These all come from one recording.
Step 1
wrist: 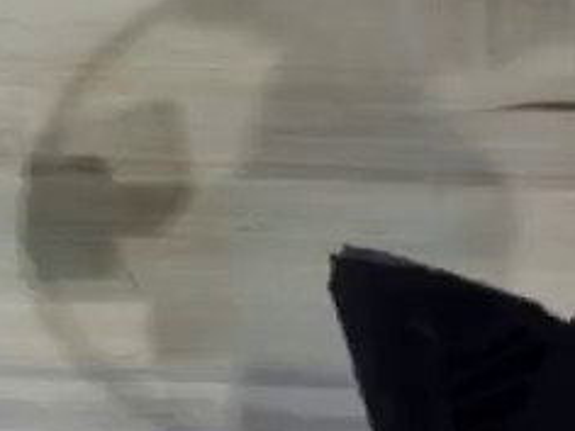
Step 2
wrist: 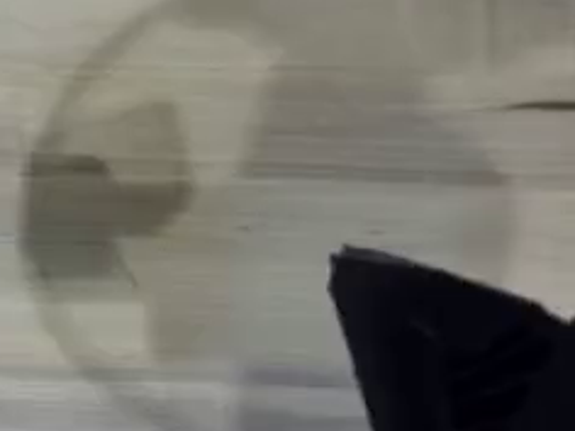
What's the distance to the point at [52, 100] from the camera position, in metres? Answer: 0.351 metres
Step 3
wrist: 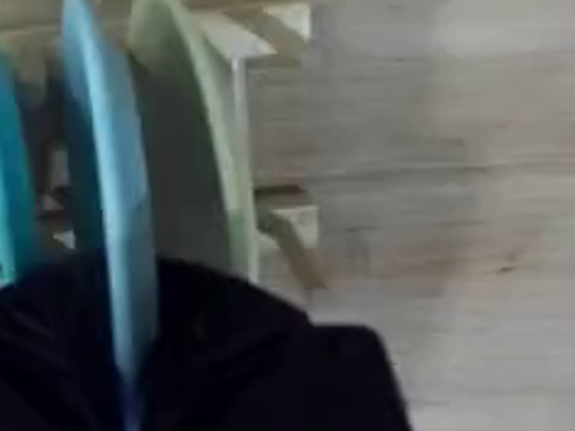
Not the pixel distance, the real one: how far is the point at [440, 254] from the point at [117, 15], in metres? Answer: 0.145 metres
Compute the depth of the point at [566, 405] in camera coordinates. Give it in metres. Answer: 0.374 metres
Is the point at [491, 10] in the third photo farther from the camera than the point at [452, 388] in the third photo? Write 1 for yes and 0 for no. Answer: 0
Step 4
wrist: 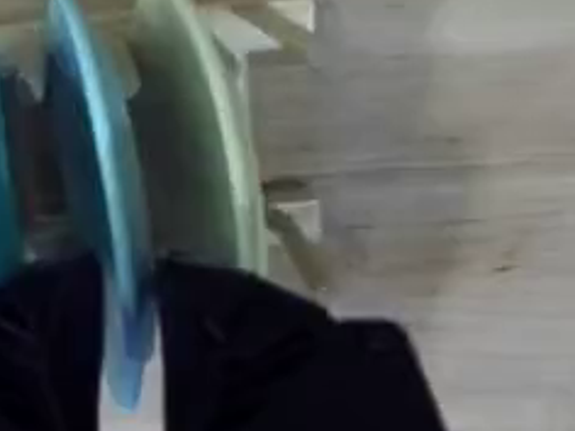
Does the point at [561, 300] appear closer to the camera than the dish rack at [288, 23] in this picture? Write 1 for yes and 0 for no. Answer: 0
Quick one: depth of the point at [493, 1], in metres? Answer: 0.312 metres
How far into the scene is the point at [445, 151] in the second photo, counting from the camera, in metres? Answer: 0.377 metres
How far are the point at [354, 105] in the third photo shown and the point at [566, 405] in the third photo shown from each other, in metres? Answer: 0.152 metres
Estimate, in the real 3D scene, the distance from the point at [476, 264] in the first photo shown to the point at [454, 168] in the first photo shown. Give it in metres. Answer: 0.041 metres
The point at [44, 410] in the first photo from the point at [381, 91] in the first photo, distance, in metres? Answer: 0.193 metres
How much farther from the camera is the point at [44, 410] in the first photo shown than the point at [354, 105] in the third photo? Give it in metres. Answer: 0.057 metres
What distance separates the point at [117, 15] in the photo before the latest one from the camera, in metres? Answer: 0.286 metres
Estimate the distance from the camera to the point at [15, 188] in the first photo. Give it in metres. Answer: 0.354 metres
